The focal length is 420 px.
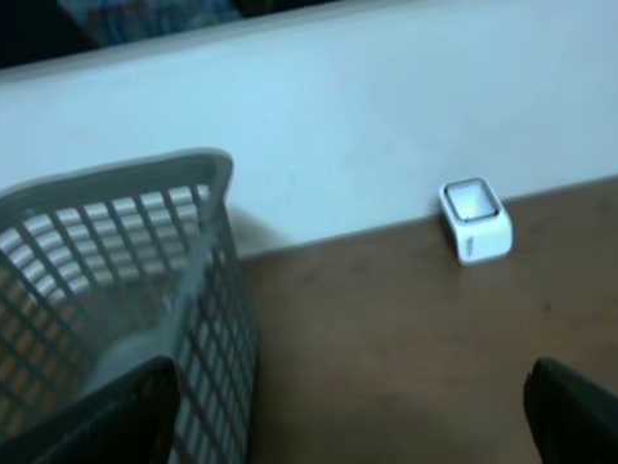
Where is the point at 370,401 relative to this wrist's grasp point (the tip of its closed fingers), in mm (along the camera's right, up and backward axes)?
(66, -170, -403)

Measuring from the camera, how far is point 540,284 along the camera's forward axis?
579 millimetres

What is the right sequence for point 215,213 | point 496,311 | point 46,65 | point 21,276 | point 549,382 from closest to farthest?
point 549,382 → point 215,213 → point 21,276 → point 496,311 → point 46,65

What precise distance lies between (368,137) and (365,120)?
0.029 metres

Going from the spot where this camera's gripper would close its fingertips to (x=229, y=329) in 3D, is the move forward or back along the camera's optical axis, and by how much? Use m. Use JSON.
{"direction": "forward", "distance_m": 0.340}

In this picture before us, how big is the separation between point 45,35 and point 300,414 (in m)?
0.636

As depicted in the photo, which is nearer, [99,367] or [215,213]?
[215,213]

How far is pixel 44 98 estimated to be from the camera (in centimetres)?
64.2

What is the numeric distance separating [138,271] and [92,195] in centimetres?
11.7

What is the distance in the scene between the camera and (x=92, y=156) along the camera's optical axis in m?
0.693

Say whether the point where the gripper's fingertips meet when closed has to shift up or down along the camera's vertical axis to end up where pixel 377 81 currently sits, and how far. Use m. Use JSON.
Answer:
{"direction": "up", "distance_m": 0.266}

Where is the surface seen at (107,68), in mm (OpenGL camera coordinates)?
(-286, 233, -624)

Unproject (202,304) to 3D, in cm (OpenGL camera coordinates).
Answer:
(-8.4, -5.8, -34.5)

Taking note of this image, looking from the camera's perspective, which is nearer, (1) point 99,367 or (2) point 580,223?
(1) point 99,367

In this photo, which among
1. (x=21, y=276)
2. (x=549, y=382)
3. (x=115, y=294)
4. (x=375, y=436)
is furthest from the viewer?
(x=115, y=294)

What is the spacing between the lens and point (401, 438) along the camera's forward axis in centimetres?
45.3

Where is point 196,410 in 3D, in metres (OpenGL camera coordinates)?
(-0.081, -0.130, -0.313)

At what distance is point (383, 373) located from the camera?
0.525m

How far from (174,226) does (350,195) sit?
32.6 centimetres

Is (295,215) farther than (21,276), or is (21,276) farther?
(295,215)

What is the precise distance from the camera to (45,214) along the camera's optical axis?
1.737 feet

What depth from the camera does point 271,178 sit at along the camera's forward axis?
723 mm

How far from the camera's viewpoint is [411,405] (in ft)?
1.579

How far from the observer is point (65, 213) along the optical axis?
532 millimetres

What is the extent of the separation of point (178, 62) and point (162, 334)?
1.543ft

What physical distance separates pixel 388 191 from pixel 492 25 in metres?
0.307

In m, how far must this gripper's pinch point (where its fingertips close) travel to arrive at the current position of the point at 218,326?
0.309
